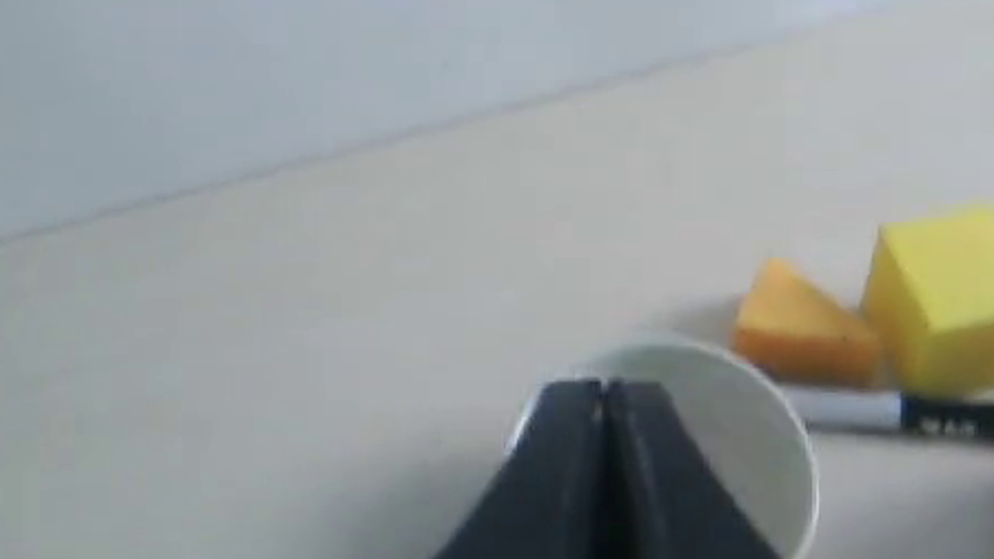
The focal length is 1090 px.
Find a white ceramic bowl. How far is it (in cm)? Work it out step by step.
Position in the image: (748, 431)
Edge pixels: (623, 344), (817, 502)
Apparent size = √((817 - 623)² + (502 - 344)²) = 250 px
Actual size ≈ 10.7 cm
Depth = focal length × actual size / apparent size = 1090 × 10.7 / 250 = 46.7 cm
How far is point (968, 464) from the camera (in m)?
0.50
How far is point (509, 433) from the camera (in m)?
0.52
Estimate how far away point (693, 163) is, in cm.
63.6
